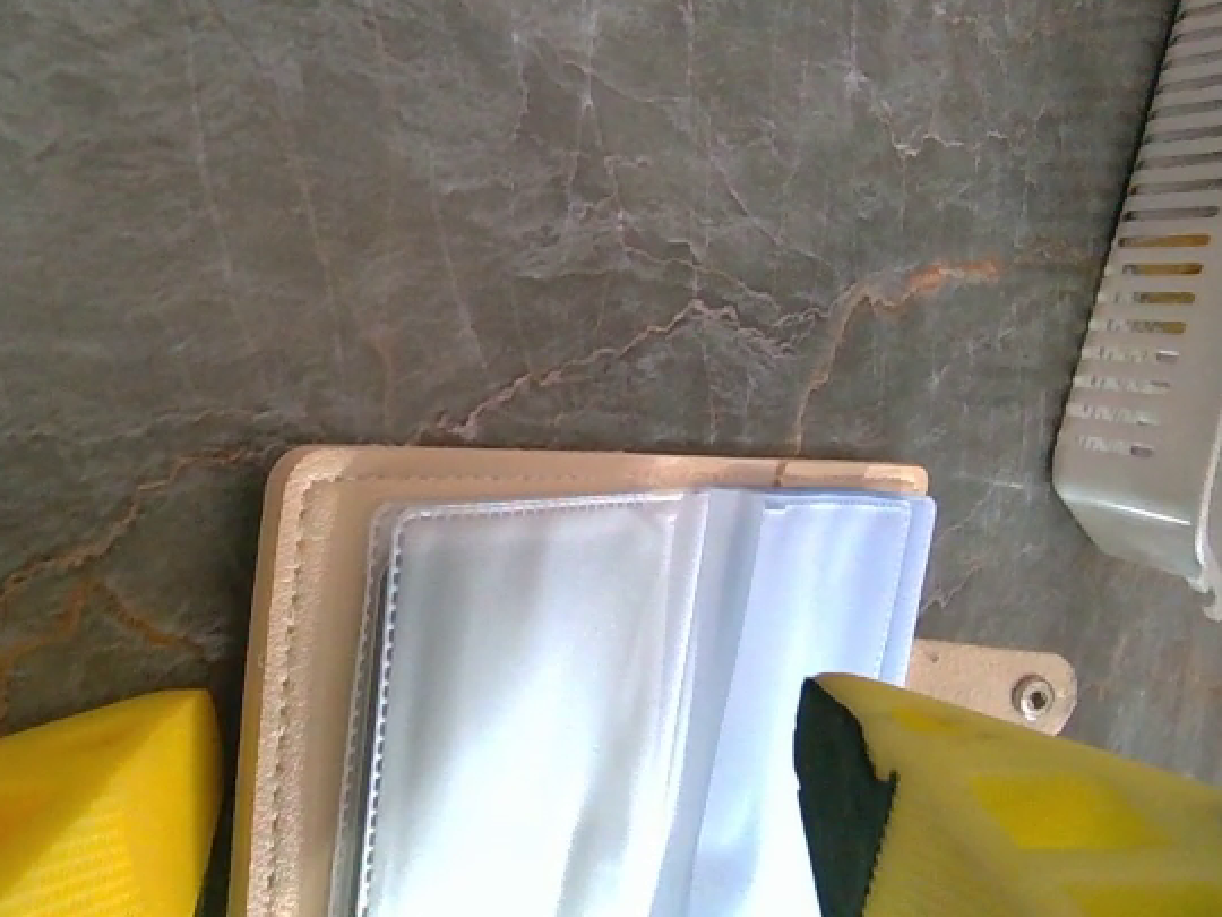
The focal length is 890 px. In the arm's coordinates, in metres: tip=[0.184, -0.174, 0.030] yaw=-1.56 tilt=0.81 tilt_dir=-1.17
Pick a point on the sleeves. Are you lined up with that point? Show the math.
Sleeves: at (508, 766)
Where the gripper would land, going straight down: (429, 679)
Offset right in the picture ≈ 0.012 m
Offset up in the picture ≈ -0.016 m
Picture right, in the arm's axes = (cos(yaw), sin(yaw)) = (cos(-1.56), sin(-1.56)) = (0.011, -1.000)
Picture up, in the arm's axes = (-sin(yaw), cos(yaw)) = (1.000, 0.011)
Move = offset right × picture right + offset up × picture up = 0.012 × (0.011, -1.000) + (-0.016) × (1.000, 0.011) = (-0.016, -0.012) m
Goal = tip + move = (0.184, -0.174) + (-0.016, -0.012) = (0.168, -0.186) m
Length of the move = √((-0.016)² + (-0.012)²) = 0.02000 m
Lined up (within 0.02 m)? 0.02000 ≥ 0.02, so no
